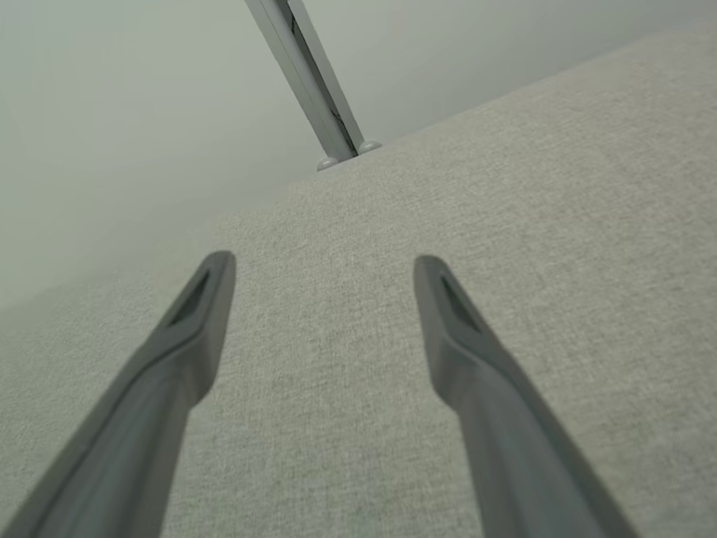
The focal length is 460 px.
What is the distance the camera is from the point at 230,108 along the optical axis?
2.147 feet

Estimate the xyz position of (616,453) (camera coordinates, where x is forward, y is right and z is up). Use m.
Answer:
(0.153, 0.083, -0.059)

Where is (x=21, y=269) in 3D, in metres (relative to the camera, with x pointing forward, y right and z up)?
(0.845, -0.659, -0.003)

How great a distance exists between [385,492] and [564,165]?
0.201m

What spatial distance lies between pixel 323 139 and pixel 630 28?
437mm

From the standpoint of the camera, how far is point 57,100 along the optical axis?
63.5 centimetres

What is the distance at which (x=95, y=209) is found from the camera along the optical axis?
2.492 ft

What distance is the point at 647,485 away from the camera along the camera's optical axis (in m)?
0.145

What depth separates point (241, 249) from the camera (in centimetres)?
34.6

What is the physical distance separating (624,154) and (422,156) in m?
0.139

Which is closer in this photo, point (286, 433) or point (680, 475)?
point (680, 475)

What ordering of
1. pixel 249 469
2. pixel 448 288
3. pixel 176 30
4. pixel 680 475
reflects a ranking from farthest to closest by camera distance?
pixel 176 30, pixel 249 469, pixel 680 475, pixel 448 288

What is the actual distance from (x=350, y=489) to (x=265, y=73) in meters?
0.589

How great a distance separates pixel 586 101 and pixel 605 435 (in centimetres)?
24.3

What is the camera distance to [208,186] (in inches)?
28.98

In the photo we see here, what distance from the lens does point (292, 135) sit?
68.5cm

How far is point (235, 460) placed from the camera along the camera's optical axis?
20.5 cm

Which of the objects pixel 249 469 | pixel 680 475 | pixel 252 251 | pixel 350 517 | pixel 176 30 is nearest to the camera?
pixel 680 475

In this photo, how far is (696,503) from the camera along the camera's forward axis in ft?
0.451

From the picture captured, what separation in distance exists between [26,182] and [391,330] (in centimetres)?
77.8

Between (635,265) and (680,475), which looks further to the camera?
(635,265)

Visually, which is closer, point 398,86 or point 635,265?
point 635,265

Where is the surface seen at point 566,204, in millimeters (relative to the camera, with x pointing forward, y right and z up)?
(241, 107, 34)
